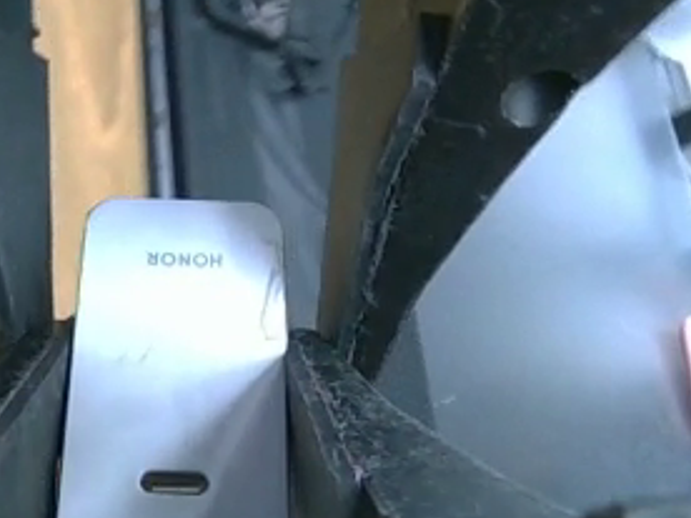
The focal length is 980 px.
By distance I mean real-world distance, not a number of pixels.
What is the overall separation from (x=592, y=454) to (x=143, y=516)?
1.410 ft

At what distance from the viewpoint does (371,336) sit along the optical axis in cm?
13.5

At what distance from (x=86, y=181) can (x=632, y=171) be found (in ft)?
1.56

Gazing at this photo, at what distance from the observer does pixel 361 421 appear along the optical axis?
0.341ft

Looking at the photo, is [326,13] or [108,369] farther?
[326,13]

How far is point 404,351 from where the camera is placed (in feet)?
1.38

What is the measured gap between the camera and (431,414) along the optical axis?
42.0 cm

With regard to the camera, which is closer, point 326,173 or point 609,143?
point 326,173

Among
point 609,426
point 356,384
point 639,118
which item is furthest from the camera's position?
point 639,118

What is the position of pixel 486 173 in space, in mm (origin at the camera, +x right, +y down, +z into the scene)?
(15, -9, 109)

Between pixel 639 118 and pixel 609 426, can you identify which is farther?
pixel 639 118

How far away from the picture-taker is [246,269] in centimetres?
13.6

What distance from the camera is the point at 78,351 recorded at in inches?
4.98

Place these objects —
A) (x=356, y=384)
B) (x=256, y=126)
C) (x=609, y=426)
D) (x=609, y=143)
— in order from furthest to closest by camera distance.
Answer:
(x=609, y=143) > (x=609, y=426) > (x=256, y=126) > (x=356, y=384)

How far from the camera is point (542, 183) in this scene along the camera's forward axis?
1.928ft

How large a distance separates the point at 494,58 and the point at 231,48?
13.03 inches

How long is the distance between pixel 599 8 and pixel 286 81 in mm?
352

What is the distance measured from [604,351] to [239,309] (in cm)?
46.8

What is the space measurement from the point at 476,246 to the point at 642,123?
0.31m

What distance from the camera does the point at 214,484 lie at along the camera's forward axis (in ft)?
0.41

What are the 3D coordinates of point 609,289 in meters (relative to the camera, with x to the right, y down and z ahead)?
(0.154, 0.017, 0.605)

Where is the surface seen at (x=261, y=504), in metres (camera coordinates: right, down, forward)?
(-0.011, 0.031, 0.124)

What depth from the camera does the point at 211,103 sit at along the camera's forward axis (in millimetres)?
386
